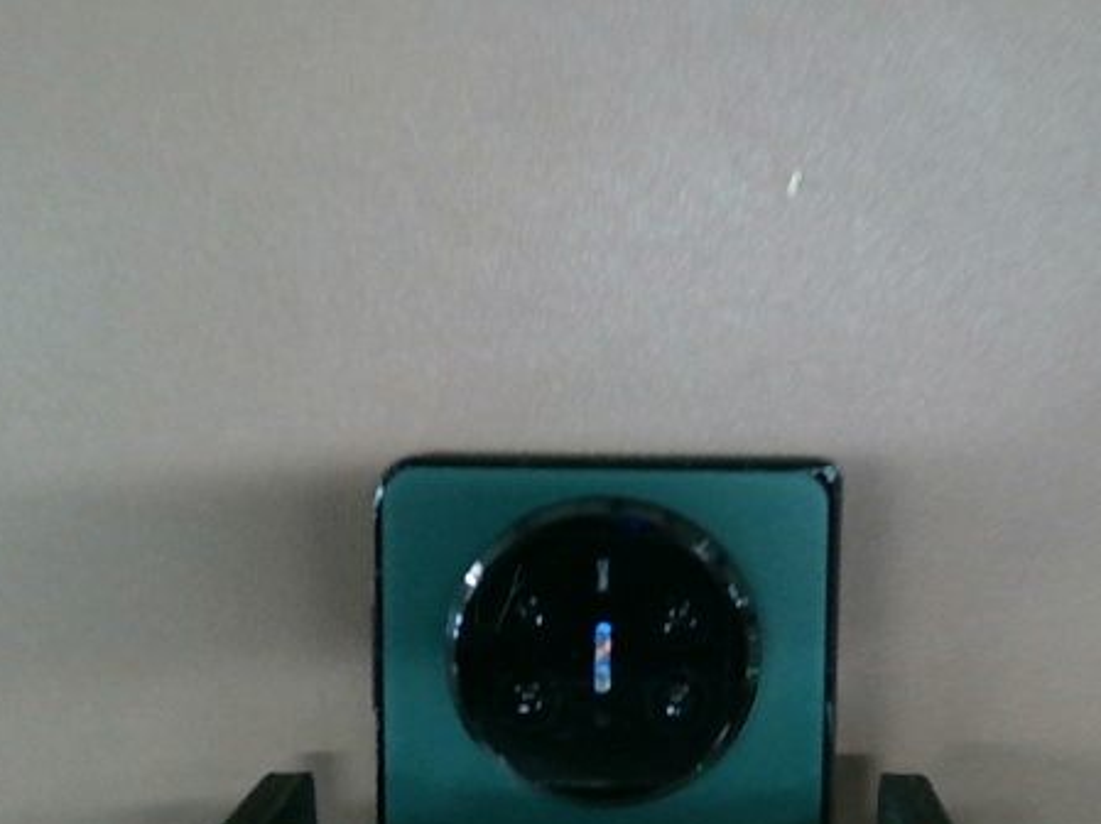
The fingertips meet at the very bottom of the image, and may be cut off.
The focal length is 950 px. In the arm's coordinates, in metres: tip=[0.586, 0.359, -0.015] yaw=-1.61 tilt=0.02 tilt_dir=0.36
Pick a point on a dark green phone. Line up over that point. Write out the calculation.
Dark green phone: pixel (609, 629)
Going straight down, the gripper lands at: (597, 796)
Gap right in the picture ≈ 0.005 m
Gap up in the picture ≈ 0.035 m
Picture right, in the arm's axes = (cos(yaw), sin(yaw)) = (cos(-1.61), sin(-1.61)) = (-0.039, -0.999)
Picture up, in the arm's axes = (-sin(yaw), cos(yaw)) = (0.999, -0.039)
Move = gap right × picture right + gap up × picture up = 0.005 × (-0.039, -0.999) + 0.035 × (0.999, -0.039) = (0.035, -0.006) m
New position = tip + move = (0.586, 0.359) + (0.035, -0.006) = (0.621, 0.353) m
Length of the move = √(0.035² + (-0.006)²) = 0.036 m
Lined up before the move (within 0.02 m)? 0.036 ≥ 0.02, so no
